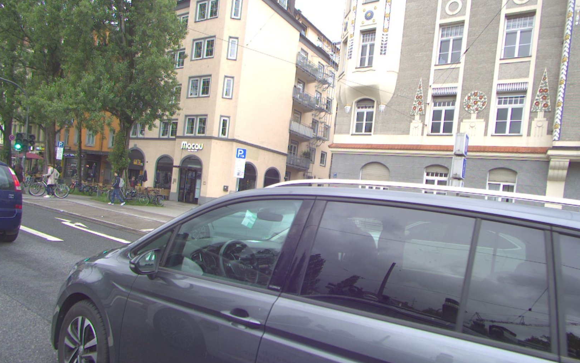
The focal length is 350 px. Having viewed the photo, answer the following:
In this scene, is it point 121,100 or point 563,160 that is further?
point 121,100

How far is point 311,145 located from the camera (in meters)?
38.8

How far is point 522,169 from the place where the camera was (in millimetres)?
16492

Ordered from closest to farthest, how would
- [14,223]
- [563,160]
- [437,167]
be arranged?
[14,223], [563,160], [437,167]

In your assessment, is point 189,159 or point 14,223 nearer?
point 14,223

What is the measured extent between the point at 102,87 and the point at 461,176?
1776 cm

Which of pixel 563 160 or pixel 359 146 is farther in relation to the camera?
pixel 359 146

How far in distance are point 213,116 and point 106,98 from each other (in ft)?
30.0

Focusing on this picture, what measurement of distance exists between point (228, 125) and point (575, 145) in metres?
21.9

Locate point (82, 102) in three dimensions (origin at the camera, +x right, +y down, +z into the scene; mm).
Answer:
(-10448, -3825, 18651)

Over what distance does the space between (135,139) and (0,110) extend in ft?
33.0

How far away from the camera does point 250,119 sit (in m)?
28.9

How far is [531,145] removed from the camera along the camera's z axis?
16.3 m

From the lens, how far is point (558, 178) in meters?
15.5

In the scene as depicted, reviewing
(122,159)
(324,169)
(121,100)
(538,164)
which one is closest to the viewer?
(538,164)

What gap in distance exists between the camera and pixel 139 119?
21.4 m

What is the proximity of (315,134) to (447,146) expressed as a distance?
2183 centimetres

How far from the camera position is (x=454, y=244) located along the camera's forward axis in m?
1.53

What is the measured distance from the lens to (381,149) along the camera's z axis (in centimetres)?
2051

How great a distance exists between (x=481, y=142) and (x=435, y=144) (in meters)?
2.27

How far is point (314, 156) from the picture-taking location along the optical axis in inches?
1556

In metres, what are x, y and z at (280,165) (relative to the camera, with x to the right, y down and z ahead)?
(-0.84, -1.42, 32.58)

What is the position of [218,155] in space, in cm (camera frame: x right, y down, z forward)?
(-554, -193, 2785)
